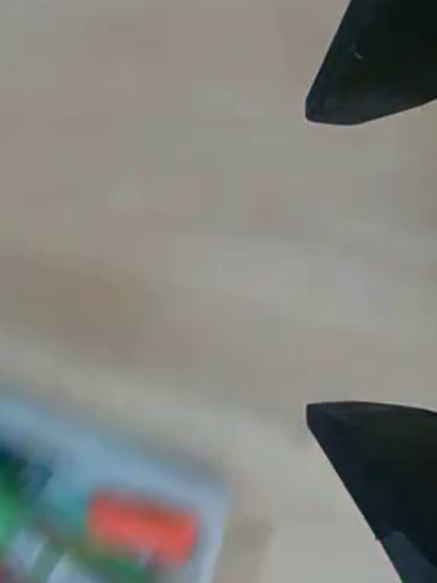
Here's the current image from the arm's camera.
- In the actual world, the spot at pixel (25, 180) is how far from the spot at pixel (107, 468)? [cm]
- The distance is about 14.5cm.
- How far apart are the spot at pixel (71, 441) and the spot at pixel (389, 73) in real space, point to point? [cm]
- Just about 21.2cm.
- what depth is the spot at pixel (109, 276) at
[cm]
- 27.3cm or so.
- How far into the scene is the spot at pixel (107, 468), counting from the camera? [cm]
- Roughly 25.7cm.
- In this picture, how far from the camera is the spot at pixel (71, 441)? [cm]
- 25.3cm or so.
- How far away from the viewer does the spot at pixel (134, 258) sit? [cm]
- Close to 26.8cm.
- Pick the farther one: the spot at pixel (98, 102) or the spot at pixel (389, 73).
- Probably the spot at pixel (98, 102).
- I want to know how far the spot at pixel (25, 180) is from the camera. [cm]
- Its depth is about 28.8cm.
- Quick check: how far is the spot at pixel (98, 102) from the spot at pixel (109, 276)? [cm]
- It's about 8.1cm.
